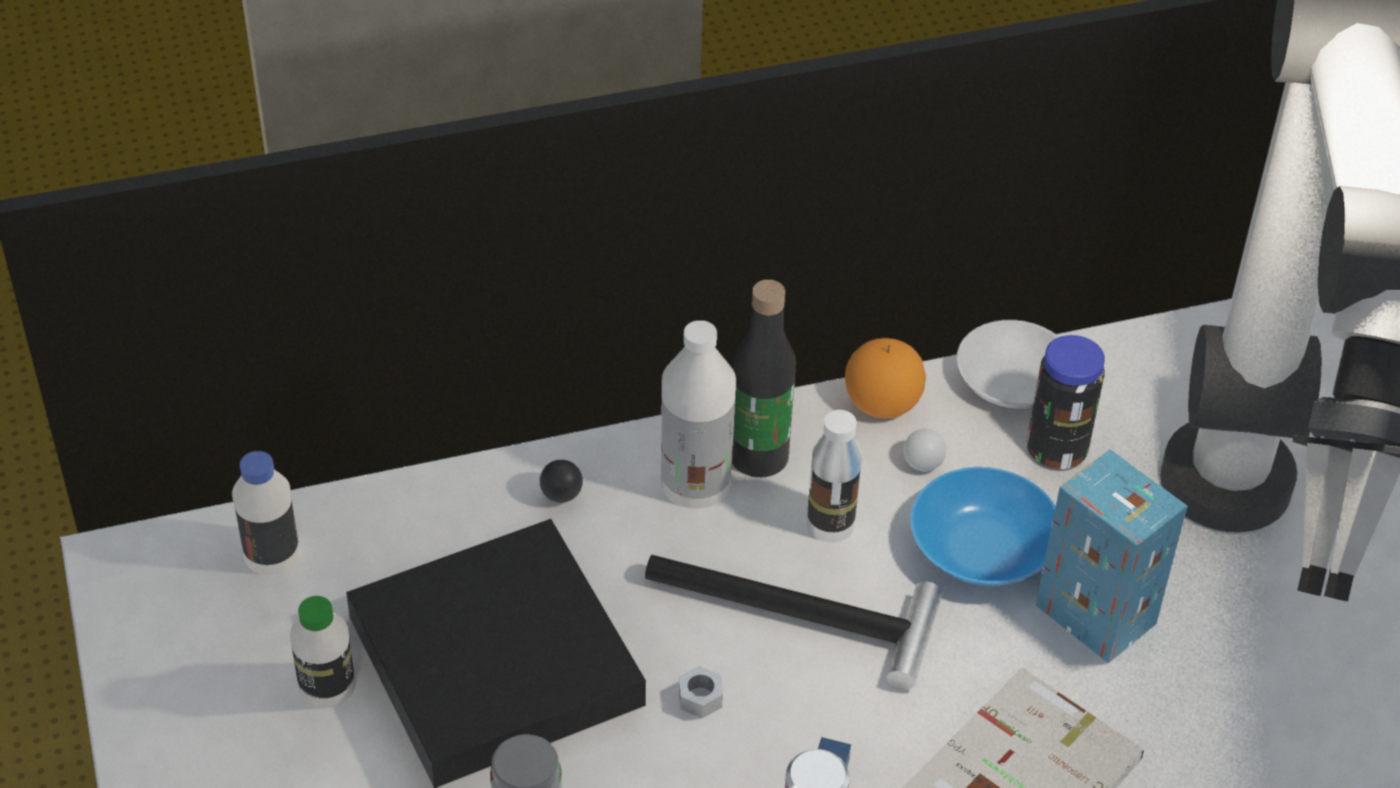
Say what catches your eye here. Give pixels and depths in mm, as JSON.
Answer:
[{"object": "hammer", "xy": [818, 610], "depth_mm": 2243}, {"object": "nut", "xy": [700, 681], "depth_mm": 2201}]

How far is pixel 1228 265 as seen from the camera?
121.61 inches

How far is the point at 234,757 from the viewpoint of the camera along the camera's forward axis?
2.145 m

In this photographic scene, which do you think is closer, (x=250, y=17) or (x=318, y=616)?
(x=318, y=616)

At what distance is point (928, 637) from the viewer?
2.233 meters

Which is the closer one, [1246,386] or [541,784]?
[541,784]

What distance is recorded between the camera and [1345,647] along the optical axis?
7.400 ft

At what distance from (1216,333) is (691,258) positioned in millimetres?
739

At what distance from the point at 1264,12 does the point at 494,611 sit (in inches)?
47.30

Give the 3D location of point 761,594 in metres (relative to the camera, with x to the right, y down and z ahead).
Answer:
(0.058, 0.189, 2.254)

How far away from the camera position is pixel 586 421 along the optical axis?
2.947 m

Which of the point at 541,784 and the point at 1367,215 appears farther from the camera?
the point at 541,784

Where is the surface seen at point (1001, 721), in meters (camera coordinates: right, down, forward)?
(0.273, 0.297, 2.173)

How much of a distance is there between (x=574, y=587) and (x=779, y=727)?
0.761 ft

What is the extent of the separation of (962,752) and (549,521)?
45.0 cm

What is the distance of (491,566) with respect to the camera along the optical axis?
2.248 meters

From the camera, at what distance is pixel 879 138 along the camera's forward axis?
274.3cm

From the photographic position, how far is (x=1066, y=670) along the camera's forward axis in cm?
223.1
